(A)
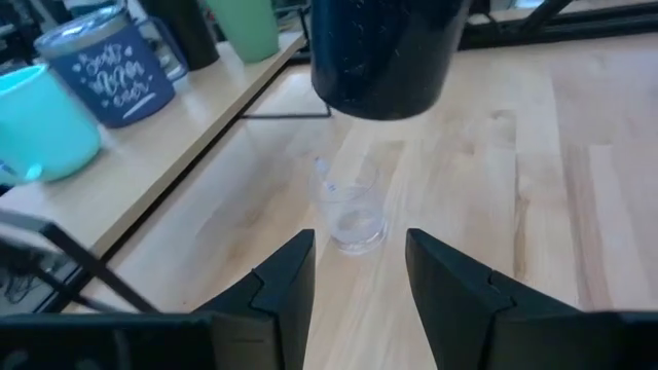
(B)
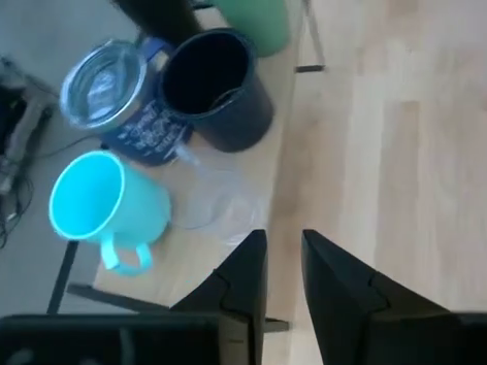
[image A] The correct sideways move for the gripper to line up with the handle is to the left.
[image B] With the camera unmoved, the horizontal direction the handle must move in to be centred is right.
